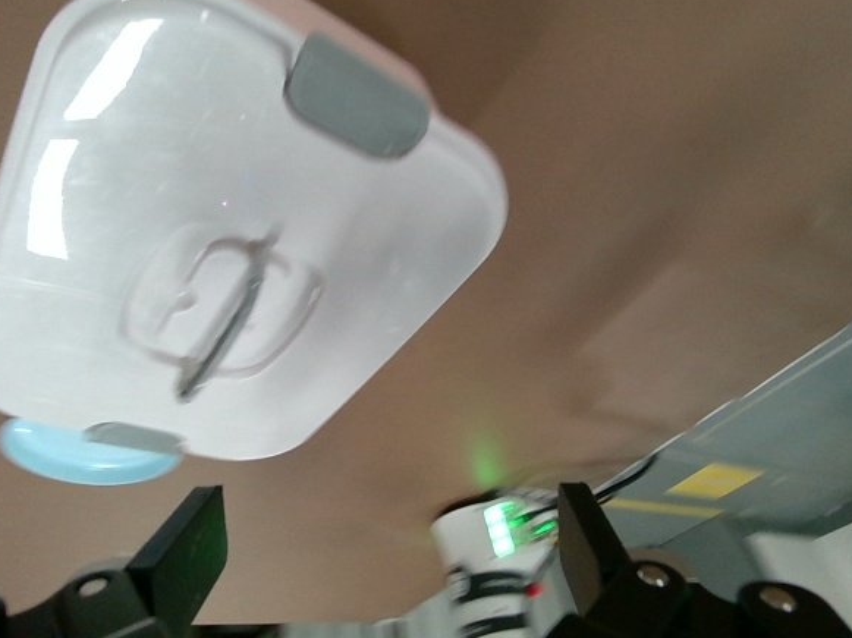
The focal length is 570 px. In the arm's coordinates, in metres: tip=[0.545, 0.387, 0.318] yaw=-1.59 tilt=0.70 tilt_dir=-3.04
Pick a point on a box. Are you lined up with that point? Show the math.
Box: at (235, 213)
Spot straight below the gripper: (366, 168)
Offset right in the picture ≈ -0.069 m
Offset up in the picture ≈ -0.022 m
Picture right, in the arm's axes = (cos(yaw), sin(yaw)) = (cos(-1.59), sin(-1.59)) = (-0.019, -1.000)
Picture up, in the arm's axes = (-sin(yaw), cos(yaw)) = (1.000, -0.019)
Move = offset right · picture right + offset up · picture up = -0.069 · (-0.019, -1.000) + (-0.022) · (1.000, -0.019) = (-0.021, 0.069) m
Goal = tip + move = (0.545, 0.387) + (-0.021, 0.069) = (0.524, 0.456) m
Length of the move = √((-0.021)² + 0.069²) = 0.072 m
Lined up (within 0.02 m)? 0.072 ≥ 0.02, so no
